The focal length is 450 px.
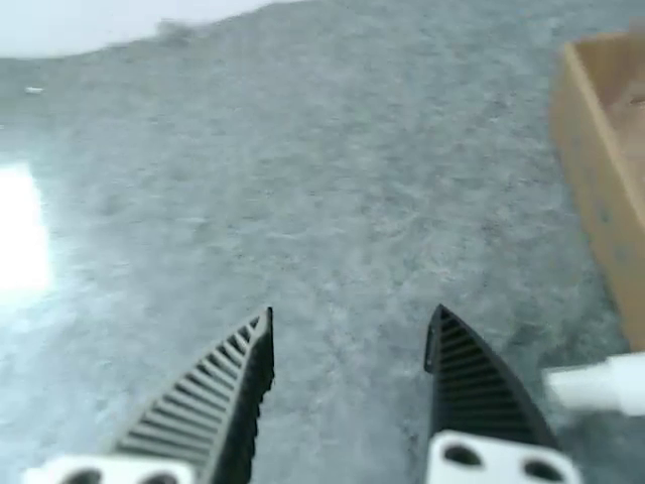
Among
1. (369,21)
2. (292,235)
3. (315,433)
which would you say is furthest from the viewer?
(369,21)

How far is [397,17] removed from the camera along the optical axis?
40.3 centimetres

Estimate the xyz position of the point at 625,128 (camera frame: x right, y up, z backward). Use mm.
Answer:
(185, 71, -277)

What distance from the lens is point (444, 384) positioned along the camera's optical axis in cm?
9.6

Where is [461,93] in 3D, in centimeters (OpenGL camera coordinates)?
(10.2, 11.1, -33.4)

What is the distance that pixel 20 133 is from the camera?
39.1 cm

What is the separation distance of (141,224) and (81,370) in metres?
0.101

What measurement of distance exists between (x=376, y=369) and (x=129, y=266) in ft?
0.569

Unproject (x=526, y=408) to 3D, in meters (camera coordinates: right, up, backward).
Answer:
(0.039, -0.031, -0.086)

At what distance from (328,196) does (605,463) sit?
0.672 ft

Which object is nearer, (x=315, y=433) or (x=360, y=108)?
(x=315, y=433)

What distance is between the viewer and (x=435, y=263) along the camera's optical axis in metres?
0.259

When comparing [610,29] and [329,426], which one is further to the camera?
[610,29]

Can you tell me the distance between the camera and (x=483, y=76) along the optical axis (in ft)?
1.113

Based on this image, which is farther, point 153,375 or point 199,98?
point 199,98

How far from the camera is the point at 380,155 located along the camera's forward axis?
31.8 centimetres

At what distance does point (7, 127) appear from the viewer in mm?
399

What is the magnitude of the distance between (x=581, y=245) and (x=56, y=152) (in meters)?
0.382

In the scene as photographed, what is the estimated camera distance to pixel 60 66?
0.441 metres

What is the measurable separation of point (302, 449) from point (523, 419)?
14.7cm

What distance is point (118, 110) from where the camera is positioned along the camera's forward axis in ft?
1.263

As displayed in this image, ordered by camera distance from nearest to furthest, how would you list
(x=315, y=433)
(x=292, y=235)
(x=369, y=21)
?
(x=315, y=433) → (x=292, y=235) → (x=369, y=21)

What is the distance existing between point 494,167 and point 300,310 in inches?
6.03
